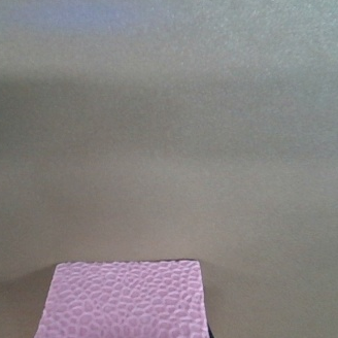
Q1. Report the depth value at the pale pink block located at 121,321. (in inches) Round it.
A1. 5

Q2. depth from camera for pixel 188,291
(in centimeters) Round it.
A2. 15

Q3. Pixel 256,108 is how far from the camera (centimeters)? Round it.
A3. 15

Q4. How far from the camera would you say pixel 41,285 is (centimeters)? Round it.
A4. 17

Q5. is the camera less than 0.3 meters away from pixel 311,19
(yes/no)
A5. Yes

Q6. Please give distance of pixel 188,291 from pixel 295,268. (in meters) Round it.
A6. 0.05

